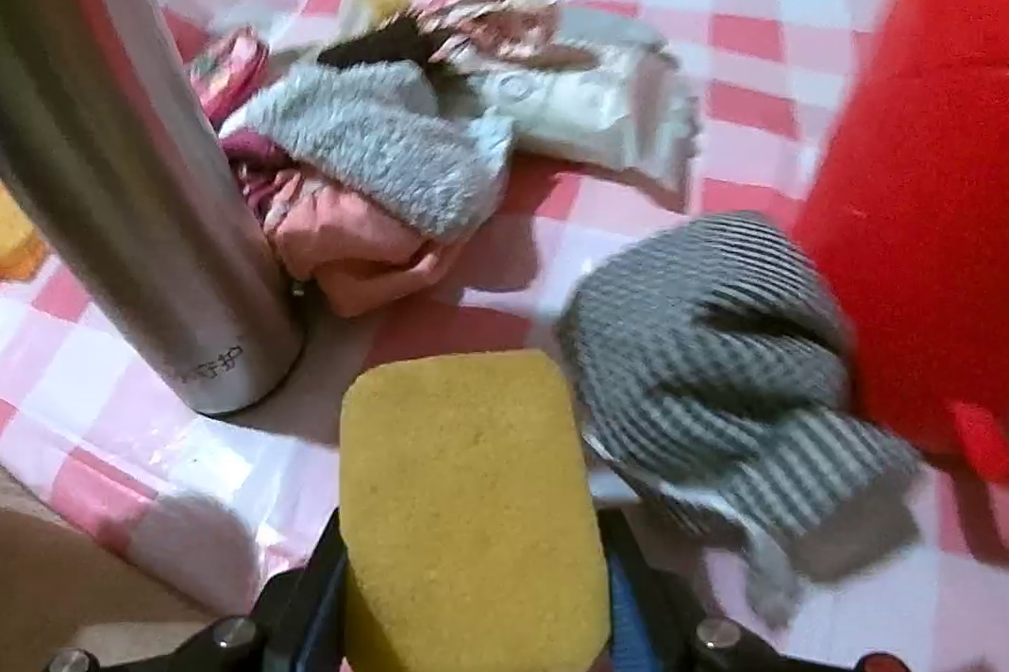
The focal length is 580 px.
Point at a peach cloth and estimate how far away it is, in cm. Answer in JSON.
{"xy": [330, 236], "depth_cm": 19.7}
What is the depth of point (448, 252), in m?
0.22
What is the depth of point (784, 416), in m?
0.13
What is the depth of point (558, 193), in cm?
25.1
